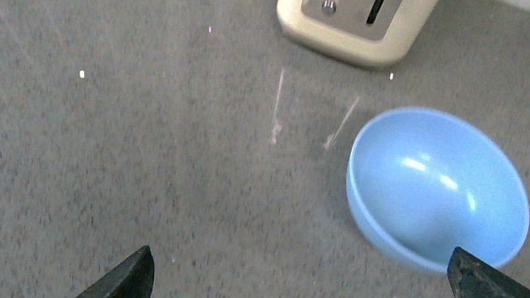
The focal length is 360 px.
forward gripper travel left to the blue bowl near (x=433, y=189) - 18.7 centimeters.
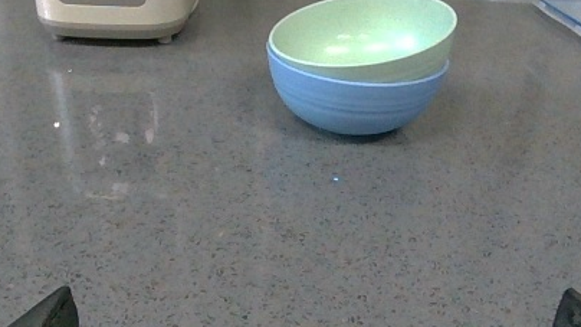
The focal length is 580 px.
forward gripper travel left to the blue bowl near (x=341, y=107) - 29.1 centimeters.
